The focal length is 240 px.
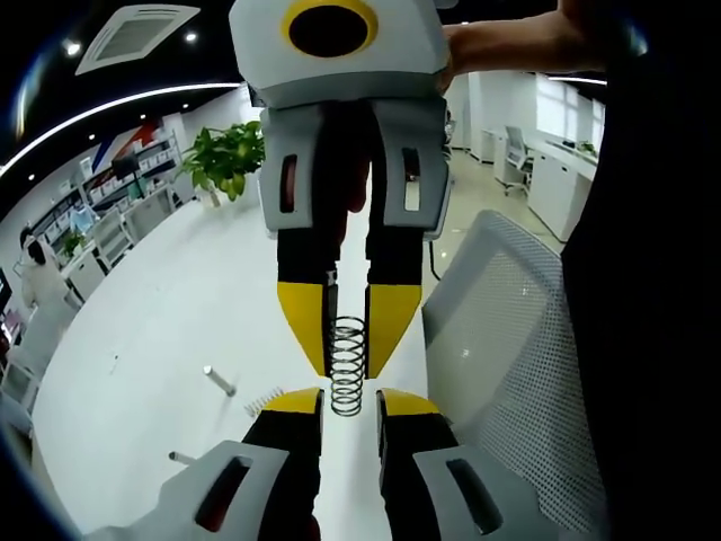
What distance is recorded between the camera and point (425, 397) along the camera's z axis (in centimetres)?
23.2

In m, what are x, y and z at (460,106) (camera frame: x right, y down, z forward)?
(2.229, -3.711, 3.666)

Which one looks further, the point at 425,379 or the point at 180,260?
the point at 180,260

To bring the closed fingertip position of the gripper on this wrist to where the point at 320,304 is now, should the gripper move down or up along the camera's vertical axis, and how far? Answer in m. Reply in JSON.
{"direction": "up", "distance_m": 0.049}

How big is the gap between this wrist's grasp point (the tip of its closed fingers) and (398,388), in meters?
0.15

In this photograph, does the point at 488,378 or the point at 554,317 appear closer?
the point at 554,317

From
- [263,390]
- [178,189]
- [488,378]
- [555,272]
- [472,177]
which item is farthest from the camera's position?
[472,177]

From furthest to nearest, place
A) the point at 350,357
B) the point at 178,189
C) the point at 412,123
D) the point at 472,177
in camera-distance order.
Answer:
1. the point at 472,177
2. the point at 178,189
3. the point at 350,357
4. the point at 412,123

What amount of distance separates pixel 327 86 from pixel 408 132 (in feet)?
0.13

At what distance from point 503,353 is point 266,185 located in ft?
0.86

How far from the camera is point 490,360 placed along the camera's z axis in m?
0.23

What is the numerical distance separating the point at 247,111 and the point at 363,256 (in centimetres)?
642.0

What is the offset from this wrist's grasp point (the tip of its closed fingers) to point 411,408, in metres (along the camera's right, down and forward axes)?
(0.019, -0.007, -0.031)

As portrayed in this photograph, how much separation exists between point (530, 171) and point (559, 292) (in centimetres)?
308.0

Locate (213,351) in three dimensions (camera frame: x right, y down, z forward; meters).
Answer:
(-0.216, 0.106, 0.307)

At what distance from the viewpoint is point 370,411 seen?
22.8 cm

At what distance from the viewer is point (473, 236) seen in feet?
0.82

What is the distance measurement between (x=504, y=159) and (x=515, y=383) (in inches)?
136.08

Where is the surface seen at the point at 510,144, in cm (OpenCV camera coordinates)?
(200.6, -176.2, 219.9)

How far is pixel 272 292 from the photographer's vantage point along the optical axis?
1.300 feet

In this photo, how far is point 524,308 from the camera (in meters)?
0.19

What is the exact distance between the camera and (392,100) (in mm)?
79

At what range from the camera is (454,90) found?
3.44m

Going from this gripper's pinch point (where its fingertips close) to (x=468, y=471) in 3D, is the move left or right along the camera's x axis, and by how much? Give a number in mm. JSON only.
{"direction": "right", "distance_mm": 28}

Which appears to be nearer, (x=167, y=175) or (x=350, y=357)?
(x=350, y=357)

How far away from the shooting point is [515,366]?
0.20 m

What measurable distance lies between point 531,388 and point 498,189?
11.214 ft
